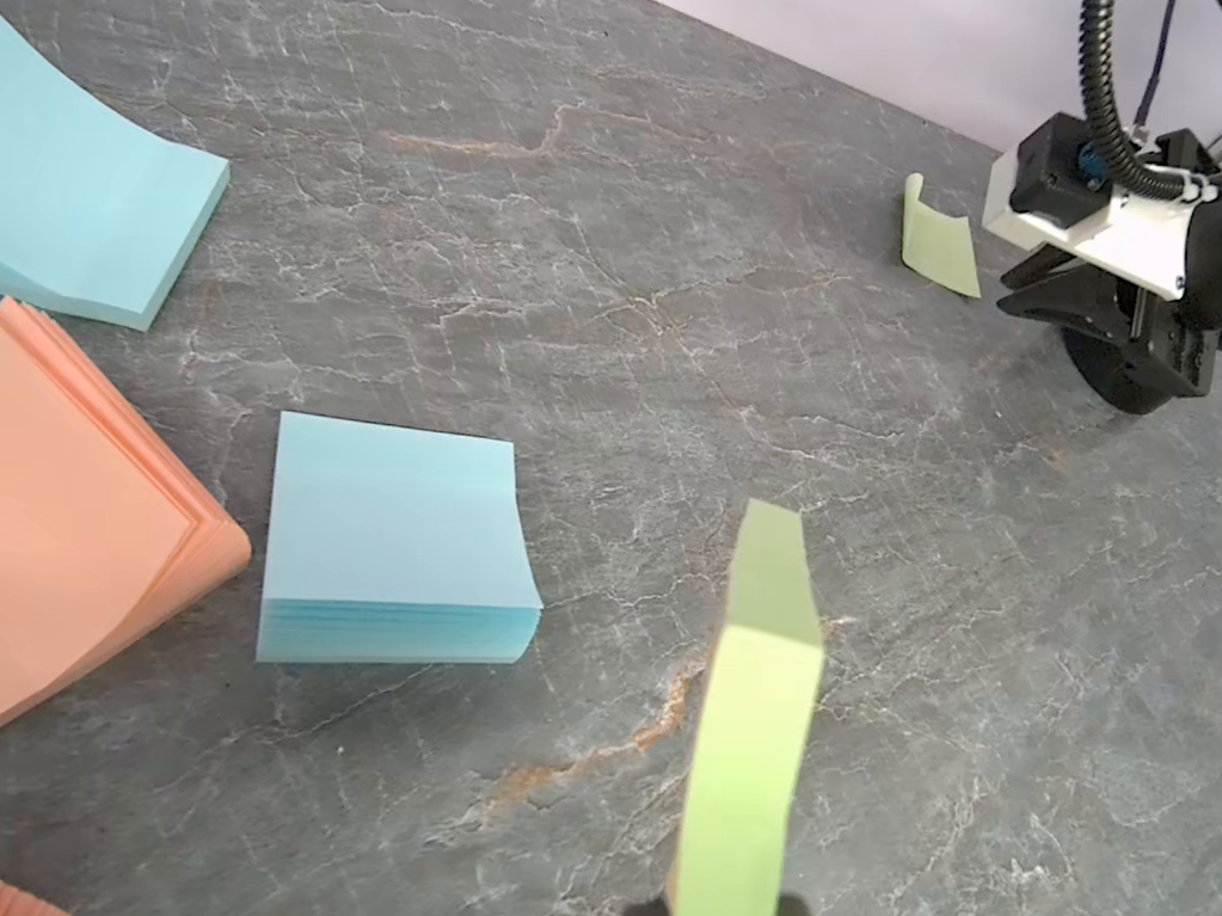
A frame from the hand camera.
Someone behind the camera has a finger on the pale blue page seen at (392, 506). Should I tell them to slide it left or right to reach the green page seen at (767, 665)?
right
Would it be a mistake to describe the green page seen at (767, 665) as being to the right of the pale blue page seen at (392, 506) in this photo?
no
